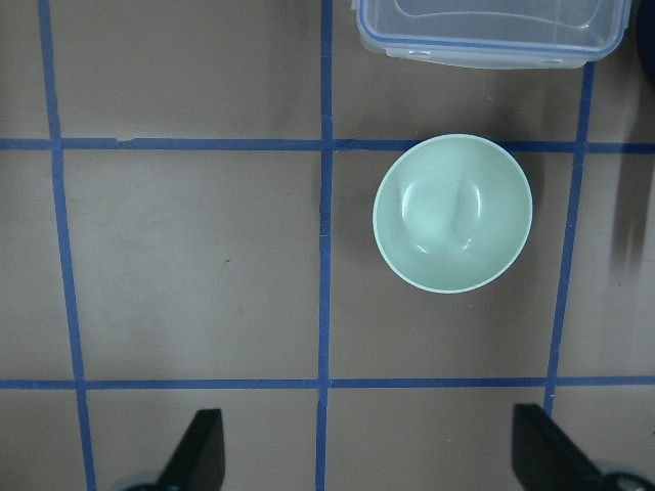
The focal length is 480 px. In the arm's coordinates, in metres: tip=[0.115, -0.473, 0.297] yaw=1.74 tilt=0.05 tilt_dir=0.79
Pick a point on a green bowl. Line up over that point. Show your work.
Green bowl: pixel (453, 199)
Spot straight below the gripper: (333, 258)
Gap right in the image ≈ 0.115 m
Gap up in the image ≈ 0.054 m
Image right, in the arm's axes = (cos(yaw), sin(yaw)) = (cos(1.74), sin(1.74)) = (-0.168, 0.986)
Image up, in the arm's axes = (-sin(yaw), cos(yaw)) = (-0.986, -0.168)
Move = gap right × image right + gap up × image up = 0.115 × (-0.168, 0.986) + 0.054 × (-0.986, -0.168) = (-0.073, 0.104) m
Goal = tip + move = (0.115, -0.473) + (-0.073, 0.104) = (0.042, -0.369) m
Length of the move = √((-0.073)² + 0.104²) = 0.127 m
Already lined up (within 0.02 m)? 0.127 ≥ 0.02, so no
